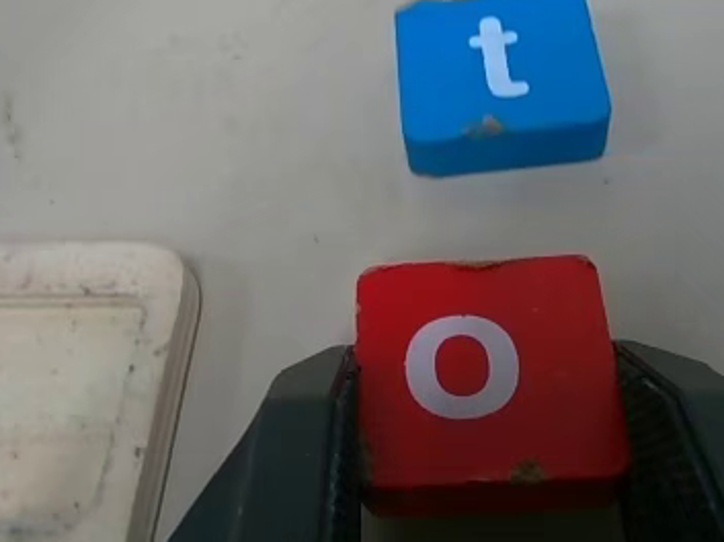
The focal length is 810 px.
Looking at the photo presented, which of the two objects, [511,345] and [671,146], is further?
[671,146]

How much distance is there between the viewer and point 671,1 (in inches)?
5.36

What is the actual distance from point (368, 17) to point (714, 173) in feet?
0.21

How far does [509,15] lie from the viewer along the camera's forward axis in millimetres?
126

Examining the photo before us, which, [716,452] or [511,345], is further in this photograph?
[511,345]

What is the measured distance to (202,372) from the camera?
11.3 centimetres

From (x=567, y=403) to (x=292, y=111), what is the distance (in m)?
0.07

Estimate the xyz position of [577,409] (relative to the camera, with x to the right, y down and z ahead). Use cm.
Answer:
(2.3, 1.5, 8.7)

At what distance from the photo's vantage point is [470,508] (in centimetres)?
8.9

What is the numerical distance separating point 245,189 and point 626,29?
68 millimetres

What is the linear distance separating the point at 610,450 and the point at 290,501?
37mm

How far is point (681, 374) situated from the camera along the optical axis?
0.265ft

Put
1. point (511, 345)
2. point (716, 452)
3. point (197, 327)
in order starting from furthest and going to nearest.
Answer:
point (197, 327)
point (511, 345)
point (716, 452)

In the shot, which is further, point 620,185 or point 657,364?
point 620,185

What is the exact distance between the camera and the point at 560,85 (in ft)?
0.39

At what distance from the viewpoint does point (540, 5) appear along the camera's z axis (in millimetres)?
126

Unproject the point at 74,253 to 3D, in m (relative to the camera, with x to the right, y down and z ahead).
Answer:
(-0.042, -0.003, 0.121)

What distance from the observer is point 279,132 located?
135 mm

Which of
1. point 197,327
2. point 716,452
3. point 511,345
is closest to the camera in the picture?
point 716,452

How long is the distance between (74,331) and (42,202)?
2.9 cm

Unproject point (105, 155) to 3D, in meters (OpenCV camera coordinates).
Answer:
(-0.042, -0.019, 0.138)

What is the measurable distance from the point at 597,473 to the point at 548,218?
0.04m

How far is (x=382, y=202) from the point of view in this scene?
124 mm
